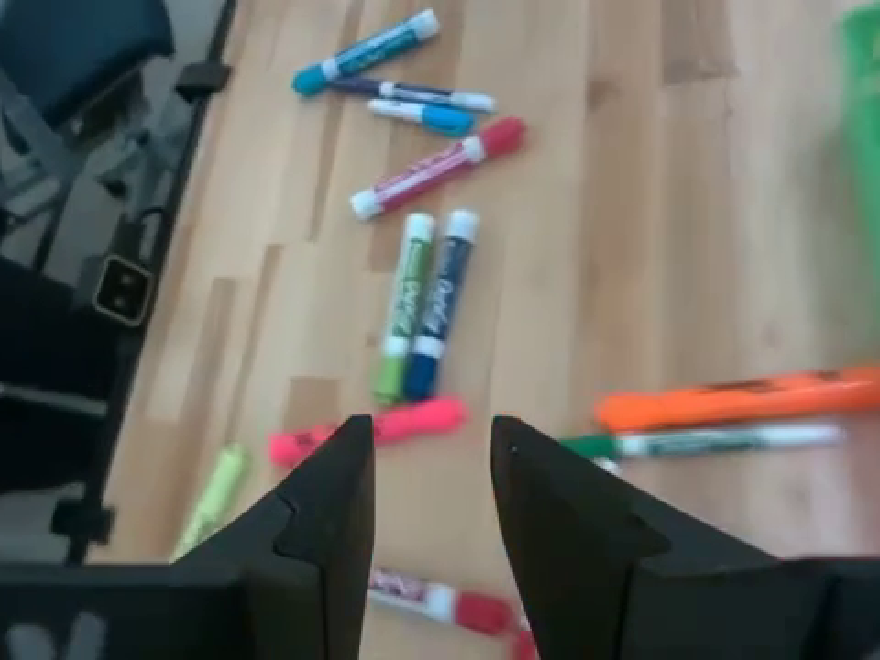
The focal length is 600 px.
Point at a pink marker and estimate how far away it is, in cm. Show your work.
Location: (497, 140)
Opposite edges: (354, 211), (525, 126)
Apparent size = √((525 - 354)² + (211 - 126)²) = 191 px
Real size ≈ 12.1 cm
Distance = focal length · real size / apparent size = 600 · 12.1 / 191 = 38.0 cm
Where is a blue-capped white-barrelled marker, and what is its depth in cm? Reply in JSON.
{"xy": [444, 120], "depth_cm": 39.8}
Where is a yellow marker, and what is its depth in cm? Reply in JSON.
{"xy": [217, 497], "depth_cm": 36.7}
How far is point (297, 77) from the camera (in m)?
0.47
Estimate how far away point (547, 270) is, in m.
0.34
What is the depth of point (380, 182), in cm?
41.5
